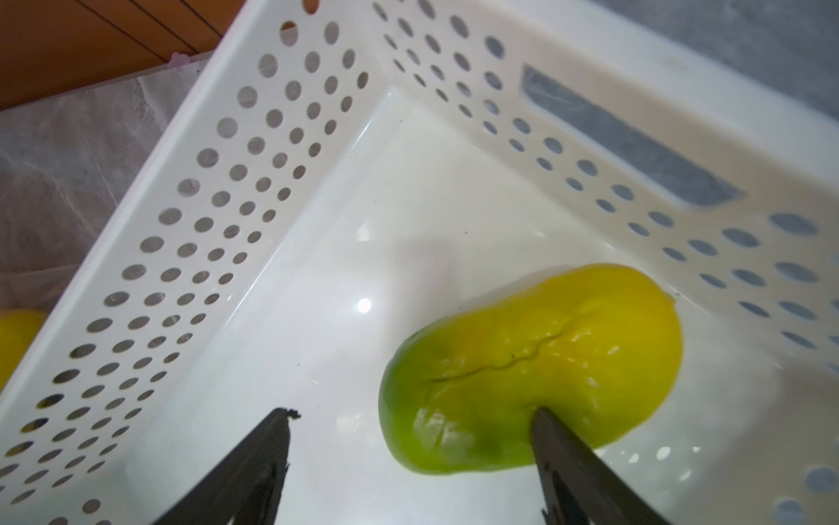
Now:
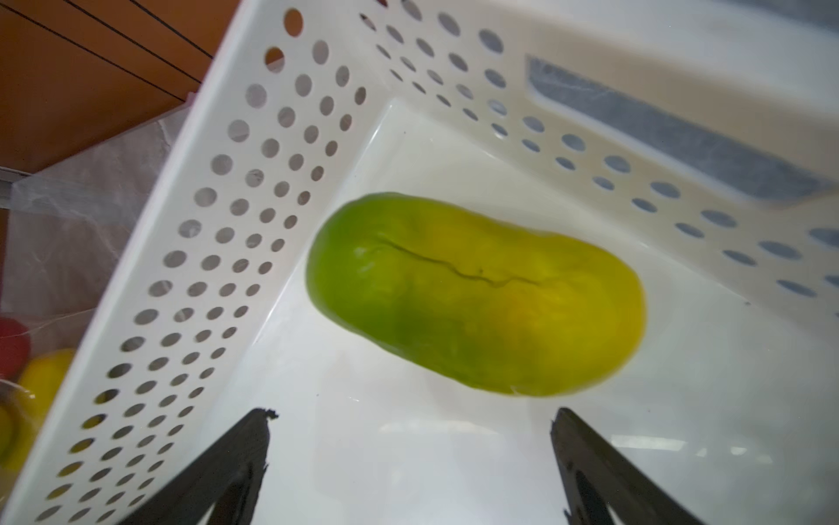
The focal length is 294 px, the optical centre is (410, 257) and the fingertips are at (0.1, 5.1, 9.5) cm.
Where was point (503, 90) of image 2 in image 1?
[498, 92]
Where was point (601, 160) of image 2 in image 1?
[574, 163]
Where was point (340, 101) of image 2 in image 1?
[343, 83]
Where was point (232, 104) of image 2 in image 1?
[241, 75]
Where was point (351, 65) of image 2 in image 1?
[357, 49]
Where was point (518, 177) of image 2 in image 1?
[500, 173]
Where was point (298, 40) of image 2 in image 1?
[312, 18]
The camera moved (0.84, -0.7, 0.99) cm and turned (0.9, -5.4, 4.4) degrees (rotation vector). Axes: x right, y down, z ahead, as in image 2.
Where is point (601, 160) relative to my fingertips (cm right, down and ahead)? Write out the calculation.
Same point in image 1: (574, 163)
Lens distortion: small, but non-square pixels can throw off triangulation
Depth ~ 9.9 cm
Right of the camera ~ 6.4 cm
Down from the camera ~ -3.0 cm
Offset = (right, down, depth) - fingertips = (6.4, -3.0, 9.9) - (0.1, 5.1, 9.5) = (6.3, -8.1, 0.4) cm
Between the fingers? no
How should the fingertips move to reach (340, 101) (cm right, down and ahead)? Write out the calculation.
Same point in image 1: (343, 83)
Lens distortion: small, but non-square pixels can throw off triangulation
Depth ~ 13.6 cm
Right of the camera ~ -3.3 cm
Down from the camera ~ -6.7 cm
Offset = (right, down, depth) - fingertips = (-3.3, -6.7, 13.6) - (0.1, 5.1, 9.5) = (-3.4, -11.8, 4.1) cm
Between the fingers? no
